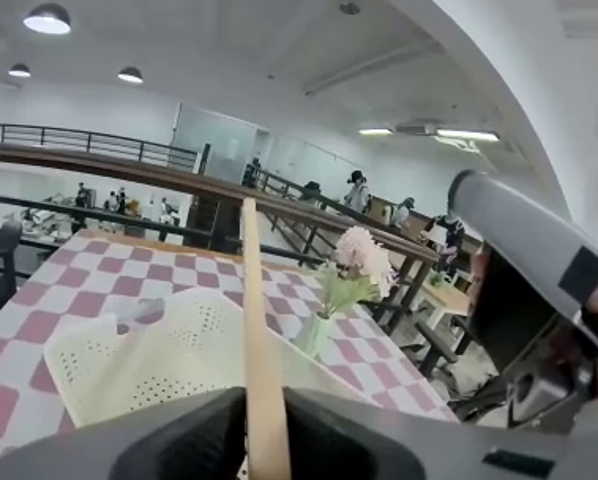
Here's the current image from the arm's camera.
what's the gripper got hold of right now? a long, light wooden stick
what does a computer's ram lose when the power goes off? the data stored in it
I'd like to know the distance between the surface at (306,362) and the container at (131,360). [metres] 0.26 m
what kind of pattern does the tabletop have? it has a pink and white checkered pattern.
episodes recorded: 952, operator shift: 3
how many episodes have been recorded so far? 952 episodes have been recorded.
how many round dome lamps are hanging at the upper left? there are three of them.
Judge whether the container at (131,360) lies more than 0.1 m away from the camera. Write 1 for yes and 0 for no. 1
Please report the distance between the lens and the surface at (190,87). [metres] 4.94 m
